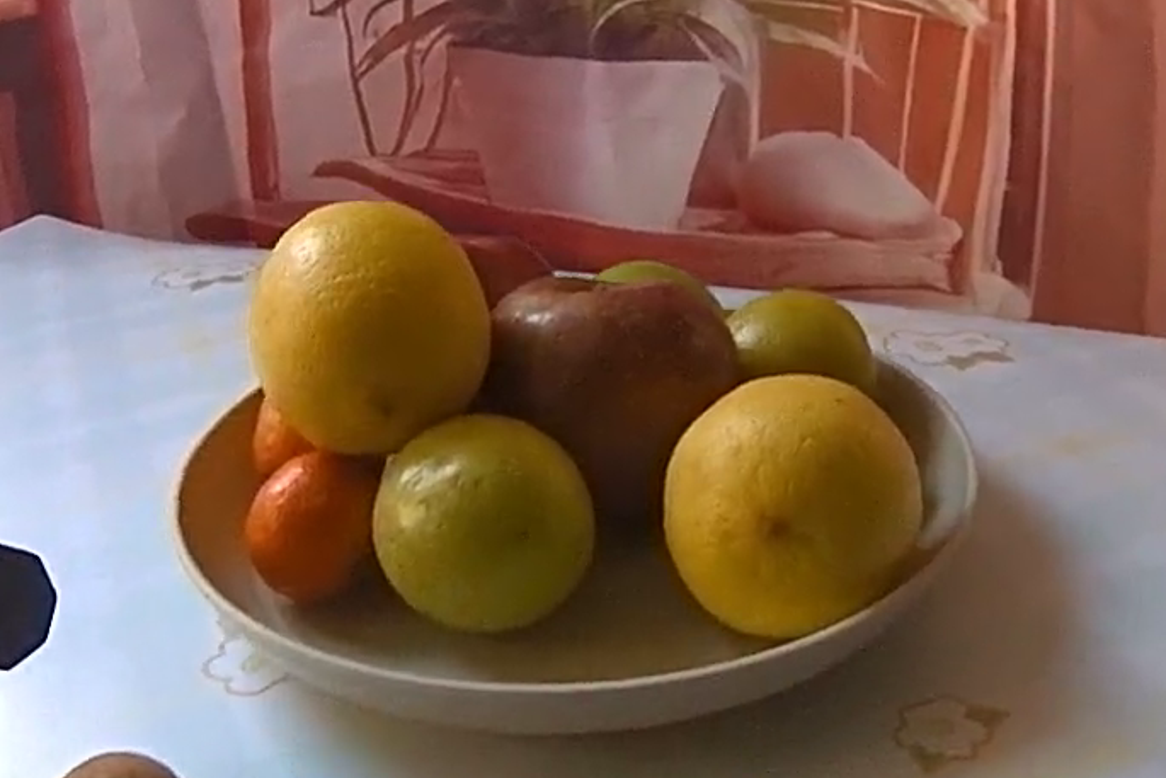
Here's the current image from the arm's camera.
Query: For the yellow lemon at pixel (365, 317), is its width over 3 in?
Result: No
